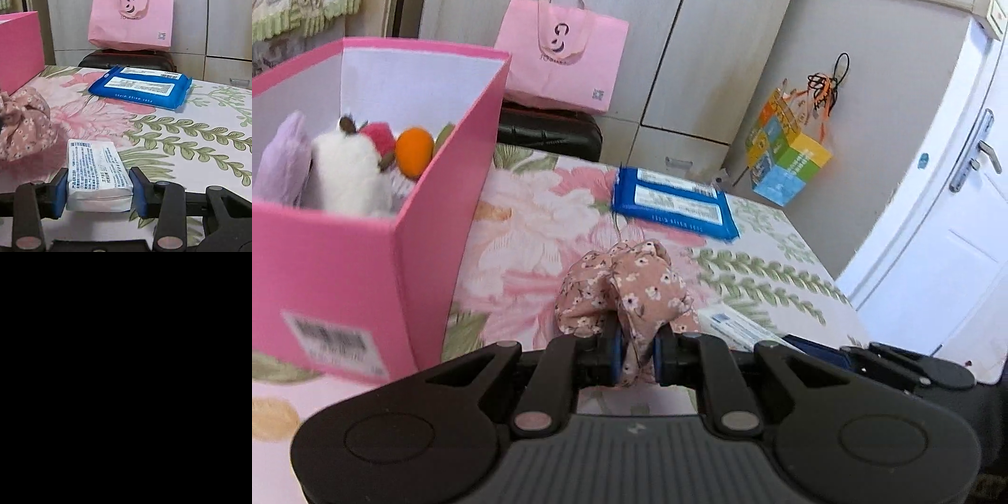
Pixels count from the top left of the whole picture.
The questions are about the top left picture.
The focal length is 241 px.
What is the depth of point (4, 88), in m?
0.333
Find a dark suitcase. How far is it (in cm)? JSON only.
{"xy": [127, 60], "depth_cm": 84.6}
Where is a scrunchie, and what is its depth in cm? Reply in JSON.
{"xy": [17, 116], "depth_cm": 17.1}
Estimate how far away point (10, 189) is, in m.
0.189
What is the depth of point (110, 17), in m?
0.842
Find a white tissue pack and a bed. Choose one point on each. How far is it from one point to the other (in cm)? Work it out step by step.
White tissue pack: at (98, 174), depth ≈ 12.9 cm
Bed: at (223, 149), depth ≈ 21.5 cm
Gap across the image ≈ 12.5 cm
Depth gap = 21.5 − 12.9 = 8.6 cm
Total distance = √(gap across the image² + depth gap²) = √(12.5² + 8.6²) = 15.2 cm
